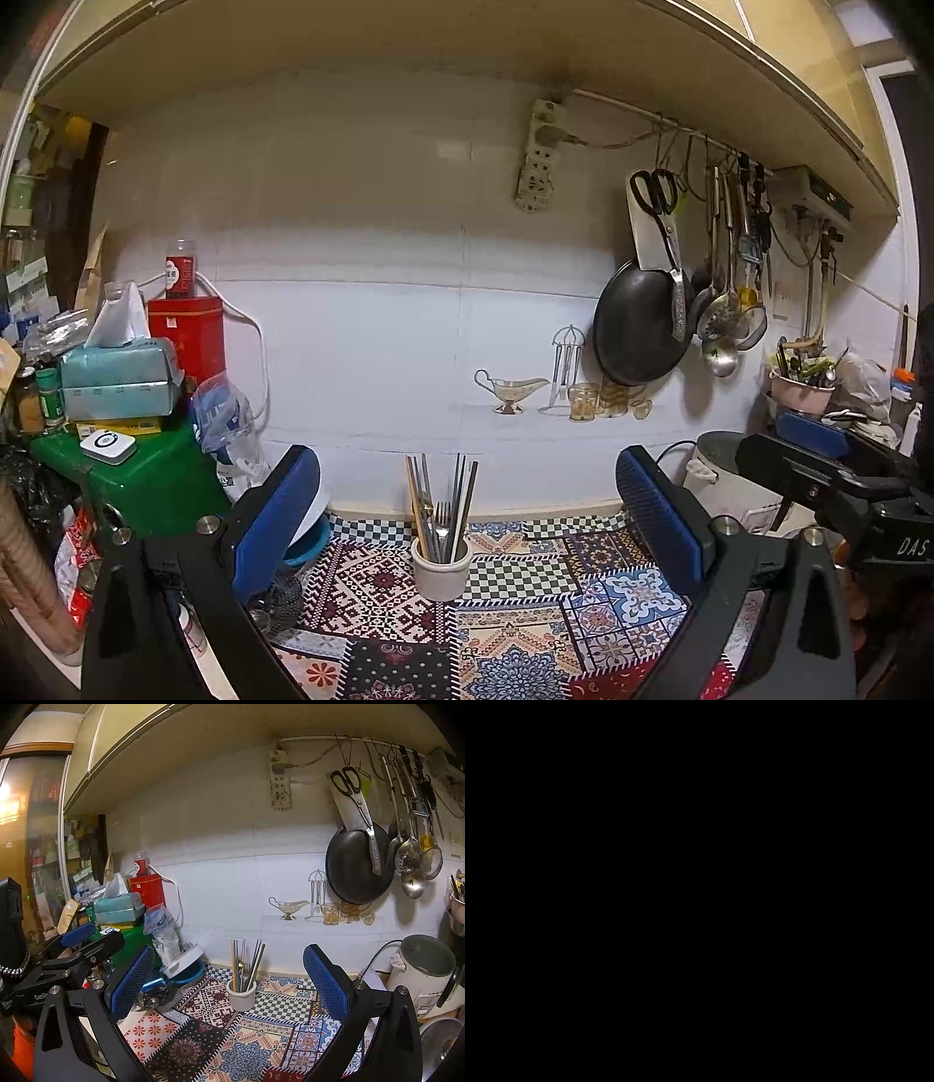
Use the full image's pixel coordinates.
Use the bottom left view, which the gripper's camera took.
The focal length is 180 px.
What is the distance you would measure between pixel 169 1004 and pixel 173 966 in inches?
6.01

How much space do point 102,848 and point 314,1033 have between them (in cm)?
133.3

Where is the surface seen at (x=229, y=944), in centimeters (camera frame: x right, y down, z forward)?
(0.4, 18.6, 68.6)

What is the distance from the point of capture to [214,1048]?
35.5cm

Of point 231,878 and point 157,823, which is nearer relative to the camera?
point 231,878

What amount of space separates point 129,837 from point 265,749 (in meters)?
0.737

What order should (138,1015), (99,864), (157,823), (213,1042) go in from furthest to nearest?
(99,864) → (157,823) → (138,1015) → (213,1042)

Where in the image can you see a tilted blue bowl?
(186,973)

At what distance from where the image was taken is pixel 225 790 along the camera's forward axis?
53.3 cm

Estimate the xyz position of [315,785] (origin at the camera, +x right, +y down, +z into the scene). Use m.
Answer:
(0.263, -0.333, 0.413)

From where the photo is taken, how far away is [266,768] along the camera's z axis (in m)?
0.456

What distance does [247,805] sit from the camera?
20.43 inches

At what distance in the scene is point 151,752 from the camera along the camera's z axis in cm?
37.8

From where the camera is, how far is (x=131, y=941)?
1.864 ft

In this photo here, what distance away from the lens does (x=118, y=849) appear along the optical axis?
33.07 inches

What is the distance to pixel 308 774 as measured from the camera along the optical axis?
16.16 inches

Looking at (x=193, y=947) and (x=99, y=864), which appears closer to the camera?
(x=193, y=947)

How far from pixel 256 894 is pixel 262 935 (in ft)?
0.490
